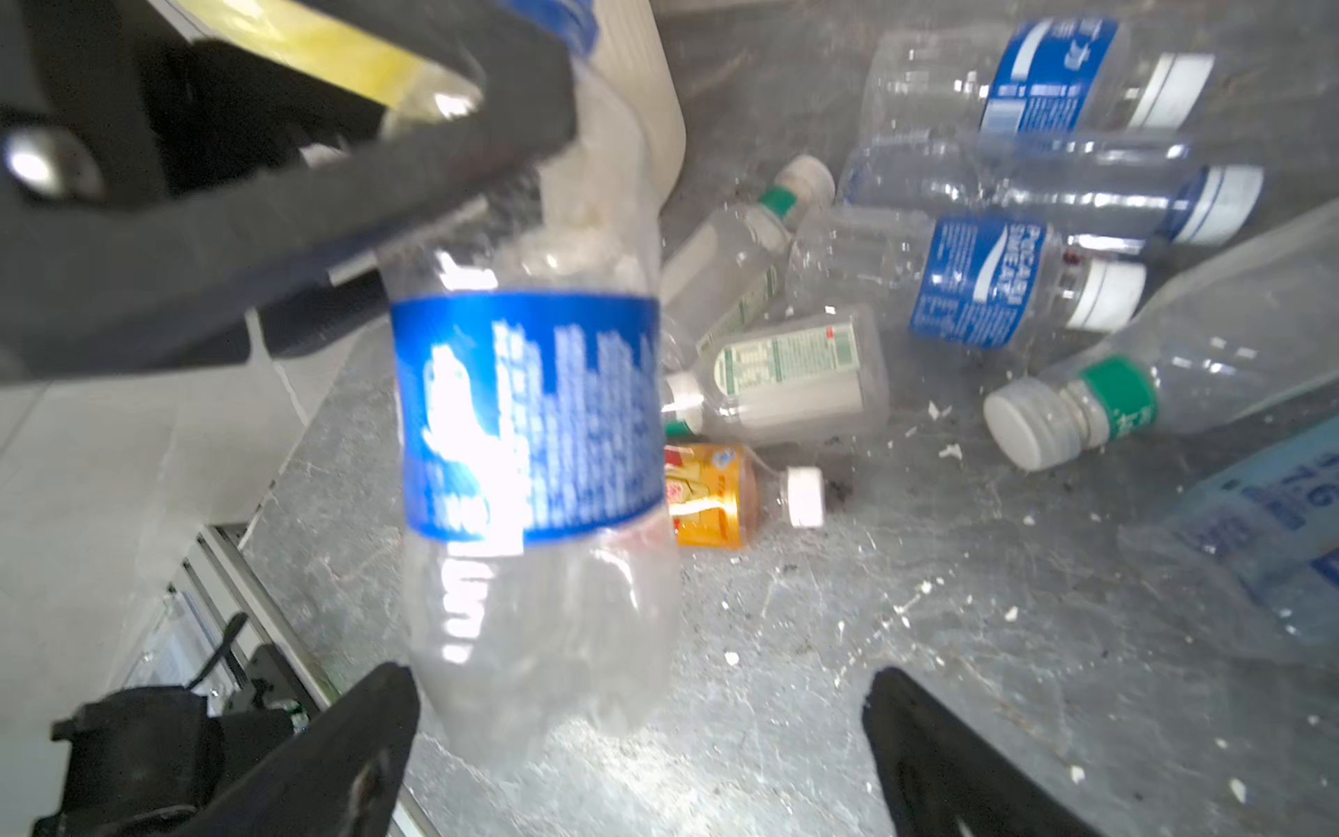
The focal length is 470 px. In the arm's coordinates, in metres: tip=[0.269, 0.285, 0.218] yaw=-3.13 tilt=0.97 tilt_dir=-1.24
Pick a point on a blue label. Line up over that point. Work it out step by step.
Blue label: pixel (528, 413)
Going straight down, the gripper lands at: (636, 686)
Gap right in the image ≈ -0.004 m
Gap up in the image ≈ 0.041 m
Image right, in the arm's axes = (cos(yaw), sin(yaw)) = (cos(-3.13), sin(-3.13)) = (-1.000, -0.012)
Image up, in the arm's axes = (-sin(yaw), cos(yaw)) = (0.012, -1.000)
Move = gap right * image right + gap up * image up = -0.004 * (-1.000, -0.012) + 0.041 * (0.012, -1.000) = (0.004, -0.041) m
Goal = tip + move = (0.269, 0.285) + (0.004, -0.041) = (0.273, 0.244) m
Distance to move = sqrt(0.004^2 + (-0.041)^2) = 0.041 m
Lined up before the move (within 0.02 m)? 0.041 >= 0.02, so no
